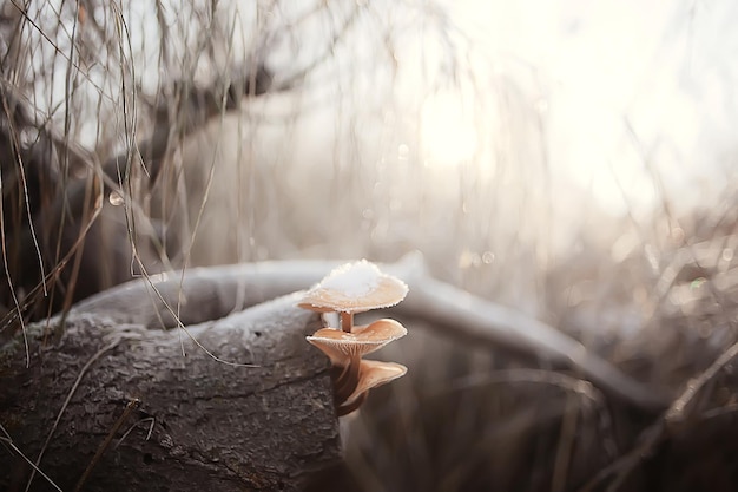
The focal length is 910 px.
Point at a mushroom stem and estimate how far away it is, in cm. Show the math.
Location: (348, 380)
Endpoints: (338, 402), (357, 355)
Size in pixels = √((357 - 338)² + (402 - 355)²) = 51 px
Real size ≈ 2.2 cm
Distance from the camera = focal length · real size / size in pixels = 910 · 2.2 / 51 = 39.3 cm
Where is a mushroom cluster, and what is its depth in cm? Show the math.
Location: (353, 338)
Endpoints: (356, 262), (357, 407)
Size in pixels = √((357 - 356)² + (407 - 262)²) = 145 px
Real size ≈ 5.8 cm
Distance from the camera = focal length · real size / size in pixels = 910 · 5.8 / 145 = 36.4 cm
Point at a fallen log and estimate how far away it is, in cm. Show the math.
Location: (416, 307)
Endpoints: (86, 302), (671, 397)
Size in pixels = √((671 - 86)² + (397 - 302)²) = 593 px
Real size ≈ 35.7 cm
Distance from the camera = focal length · real size / size in pixels = 910 · 35.7 / 593 = 54.8 cm
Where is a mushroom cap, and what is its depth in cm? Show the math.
Location: (355, 290)
Endpoints: (297, 304), (404, 283)
Size in pixels = √((404 - 297)² + (304 - 283)²) = 109 px
Real size ≈ 4.3 cm
Distance from the camera = focal length · real size / size in pixels = 910 · 4.3 / 109 = 35.9 cm
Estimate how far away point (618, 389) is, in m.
0.585
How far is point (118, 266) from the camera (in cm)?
50.3
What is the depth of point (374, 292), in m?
0.362
